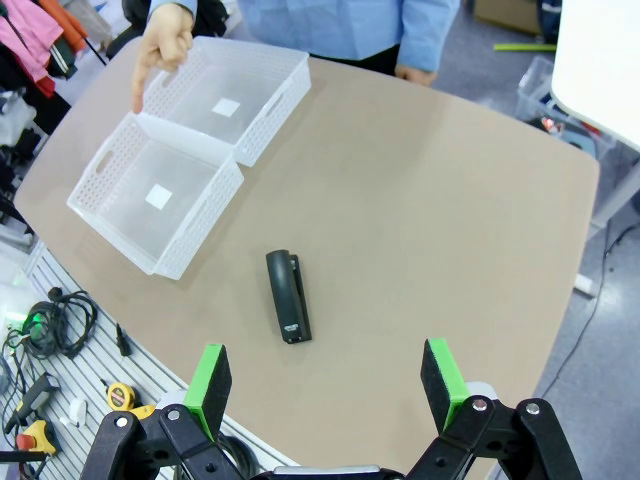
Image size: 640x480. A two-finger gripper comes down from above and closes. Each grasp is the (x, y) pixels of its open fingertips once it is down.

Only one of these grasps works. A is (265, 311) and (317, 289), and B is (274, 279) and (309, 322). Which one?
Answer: A

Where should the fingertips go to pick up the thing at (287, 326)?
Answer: [[271, 301], [309, 292]]

